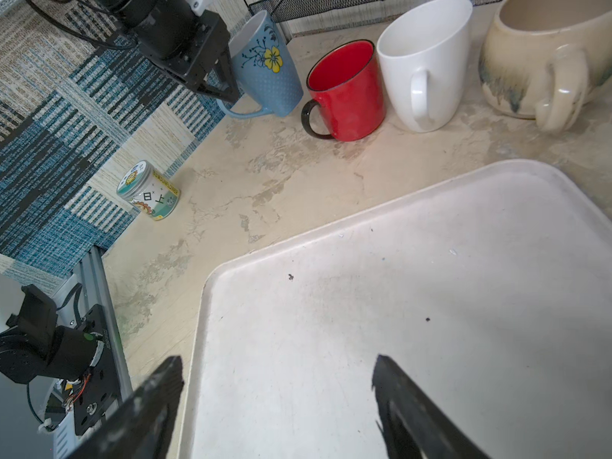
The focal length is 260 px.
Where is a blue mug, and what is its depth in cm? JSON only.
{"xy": [263, 64], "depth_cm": 31.5}
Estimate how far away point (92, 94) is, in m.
0.541
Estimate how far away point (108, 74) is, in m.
0.544
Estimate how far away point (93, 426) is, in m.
0.339
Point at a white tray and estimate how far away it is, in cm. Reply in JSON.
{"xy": [492, 254], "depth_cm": 21.3}
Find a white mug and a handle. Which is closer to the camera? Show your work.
White mug: at (428, 62), depth ~ 23.6 cm
Handle: at (559, 107), depth ~ 18.8 cm
Depths: 18.8 < 23.6
Closer: handle
